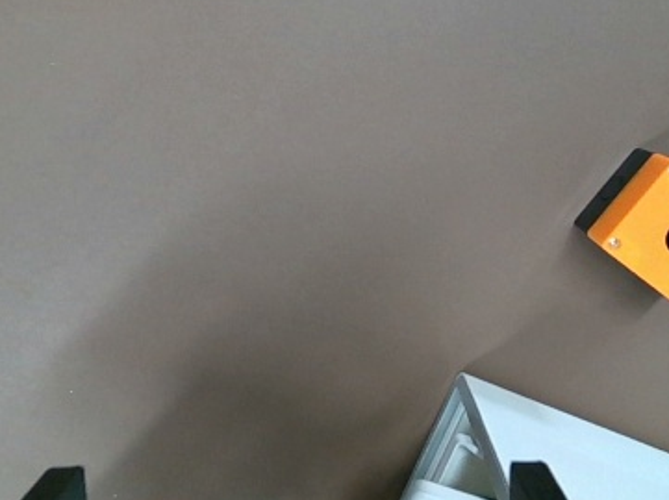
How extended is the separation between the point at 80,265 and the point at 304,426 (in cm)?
21.1

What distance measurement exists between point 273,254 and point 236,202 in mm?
47

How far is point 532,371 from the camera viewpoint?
551 millimetres

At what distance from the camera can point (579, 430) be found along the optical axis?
530 mm

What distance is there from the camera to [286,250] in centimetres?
53.0

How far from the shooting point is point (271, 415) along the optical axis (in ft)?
1.863

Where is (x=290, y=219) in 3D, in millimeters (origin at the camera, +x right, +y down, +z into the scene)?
(-32, -23, 523)

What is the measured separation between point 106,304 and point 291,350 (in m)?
0.144

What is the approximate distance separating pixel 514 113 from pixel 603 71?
6.7 centimetres

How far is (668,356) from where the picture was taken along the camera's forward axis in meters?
0.545

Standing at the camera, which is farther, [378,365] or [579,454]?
[378,365]

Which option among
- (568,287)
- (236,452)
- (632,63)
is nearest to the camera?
(632,63)

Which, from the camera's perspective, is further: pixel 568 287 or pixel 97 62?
pixel 568 287

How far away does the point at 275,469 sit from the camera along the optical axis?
22.88 inches

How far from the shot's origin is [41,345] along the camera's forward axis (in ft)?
1.824

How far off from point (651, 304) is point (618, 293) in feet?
0.090

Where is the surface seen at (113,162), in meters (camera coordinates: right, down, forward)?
(-0.158, -0.063, 0.515)

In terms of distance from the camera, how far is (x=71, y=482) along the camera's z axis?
146 mm

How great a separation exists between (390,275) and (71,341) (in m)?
0.249

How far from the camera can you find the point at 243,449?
1.892 feet

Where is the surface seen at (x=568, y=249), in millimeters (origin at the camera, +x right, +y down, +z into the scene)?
(171, -1, 523)

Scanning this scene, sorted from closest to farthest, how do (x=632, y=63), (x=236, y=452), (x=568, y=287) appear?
(x=632, y=63) < (x=568, y=287) < (x=236, y=452)

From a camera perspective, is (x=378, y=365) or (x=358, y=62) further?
(x=378, y=365)
